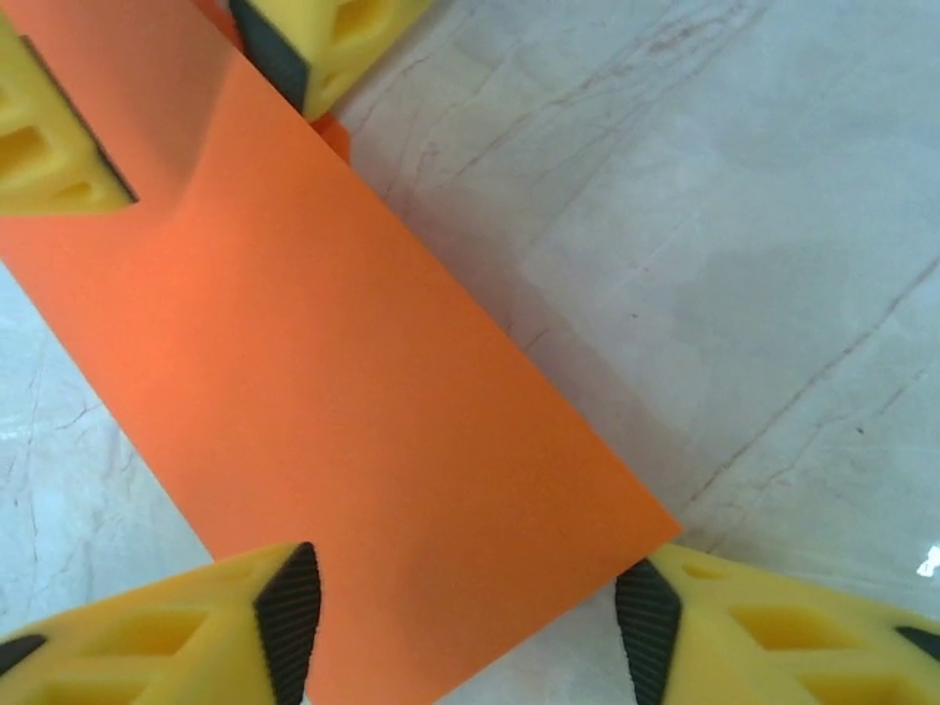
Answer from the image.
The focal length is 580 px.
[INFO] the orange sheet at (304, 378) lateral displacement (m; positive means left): +0.030
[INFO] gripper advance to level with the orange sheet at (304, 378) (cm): 2.8
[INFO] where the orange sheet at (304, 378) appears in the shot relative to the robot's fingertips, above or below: above
